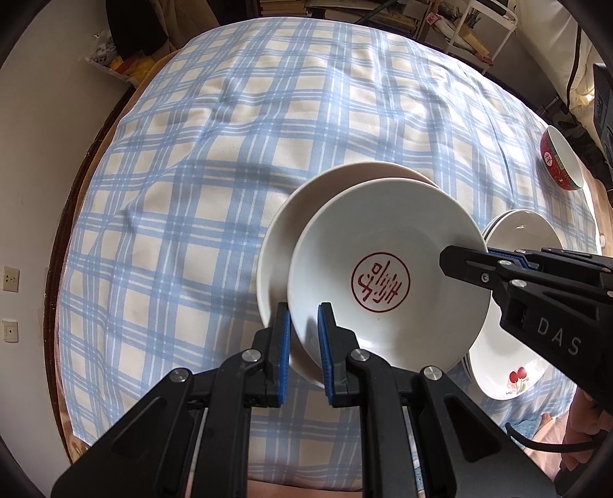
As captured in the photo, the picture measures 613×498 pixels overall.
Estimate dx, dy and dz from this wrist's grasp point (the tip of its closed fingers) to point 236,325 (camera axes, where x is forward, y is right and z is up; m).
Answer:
(0.034, -0.049, -0.022)

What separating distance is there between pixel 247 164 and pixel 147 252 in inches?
4.56

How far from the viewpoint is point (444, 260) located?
124 mm

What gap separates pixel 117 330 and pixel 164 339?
0.183ft

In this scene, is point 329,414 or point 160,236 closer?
point 329,414

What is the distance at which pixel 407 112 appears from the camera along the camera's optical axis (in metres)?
0.203

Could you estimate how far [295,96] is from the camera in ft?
0.655

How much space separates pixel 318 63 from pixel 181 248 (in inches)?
10.04

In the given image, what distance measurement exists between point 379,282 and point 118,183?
28.4 centimetres

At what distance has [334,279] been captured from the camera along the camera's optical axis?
13.5 centimetres

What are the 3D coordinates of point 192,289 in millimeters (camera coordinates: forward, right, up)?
(169, -87, -31)

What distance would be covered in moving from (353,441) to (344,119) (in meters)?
0.285

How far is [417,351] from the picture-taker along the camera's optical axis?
5.07 inches

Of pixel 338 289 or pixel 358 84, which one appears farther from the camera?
pixel 358 84

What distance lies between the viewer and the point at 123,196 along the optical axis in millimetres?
198

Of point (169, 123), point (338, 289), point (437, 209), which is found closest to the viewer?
point (437, 209)

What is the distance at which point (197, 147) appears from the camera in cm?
19.0

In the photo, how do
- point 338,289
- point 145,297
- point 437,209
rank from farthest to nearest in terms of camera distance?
1. point 145,297
2. point 338,289
3. point 437,209

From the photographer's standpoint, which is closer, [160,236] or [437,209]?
[437,209]

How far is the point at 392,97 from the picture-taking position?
20.9 cm

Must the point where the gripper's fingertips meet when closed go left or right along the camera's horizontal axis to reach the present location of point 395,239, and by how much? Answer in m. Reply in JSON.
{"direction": "right", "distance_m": 0.056}

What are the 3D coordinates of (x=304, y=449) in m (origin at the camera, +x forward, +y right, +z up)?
(0.146, 0.001, -0.168)

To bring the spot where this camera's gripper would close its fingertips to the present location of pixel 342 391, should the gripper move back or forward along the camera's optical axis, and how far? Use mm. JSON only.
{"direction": "back", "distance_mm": 64}

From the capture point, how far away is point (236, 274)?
0.172 meters

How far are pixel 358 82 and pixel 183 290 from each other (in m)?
0.276

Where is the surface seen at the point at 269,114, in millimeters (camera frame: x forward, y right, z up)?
(194, -32, 126)

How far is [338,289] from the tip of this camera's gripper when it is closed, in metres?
0.025
